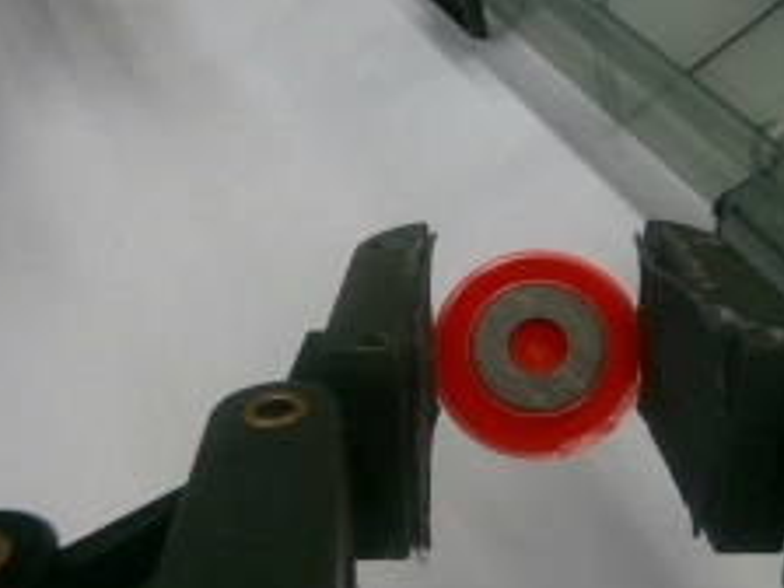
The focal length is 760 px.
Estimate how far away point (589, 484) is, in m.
0.155
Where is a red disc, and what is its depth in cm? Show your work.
Location: (547, 281)
Edge pixels: (537, 253), (537, 456)
Apparent size = 456 - 253 = 203 px
Actual size ≈ 2.5 cm
Depth = focal length × actual size / apparent size = 760 × 2.5 / 203 = 9.4 cm
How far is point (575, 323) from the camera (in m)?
0.092
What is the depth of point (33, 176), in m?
0.238
